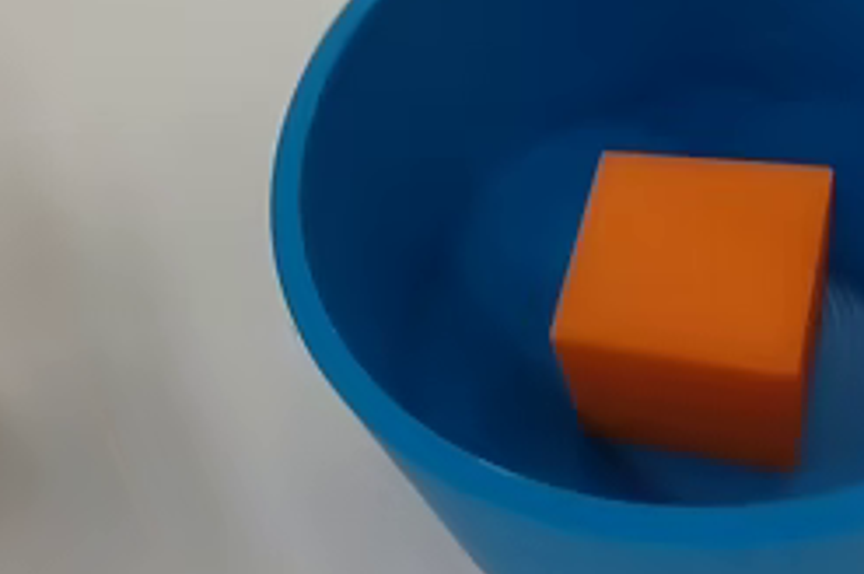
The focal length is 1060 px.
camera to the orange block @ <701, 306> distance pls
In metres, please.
Maybe 0.230 metres.
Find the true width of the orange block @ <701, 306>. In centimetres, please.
Something like 5.4 centimetres.
